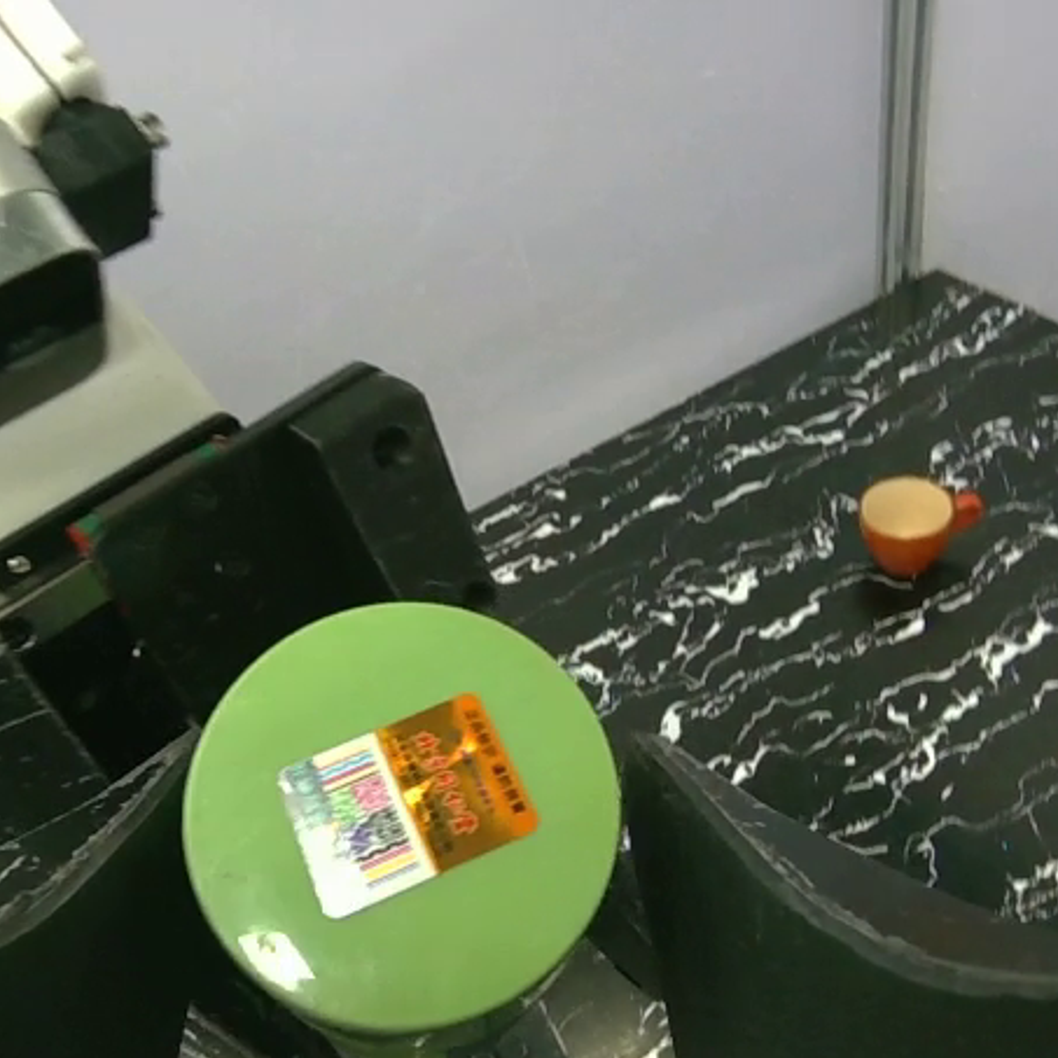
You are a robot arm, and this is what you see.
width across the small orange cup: 2.7 in
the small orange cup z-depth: 25.9 in
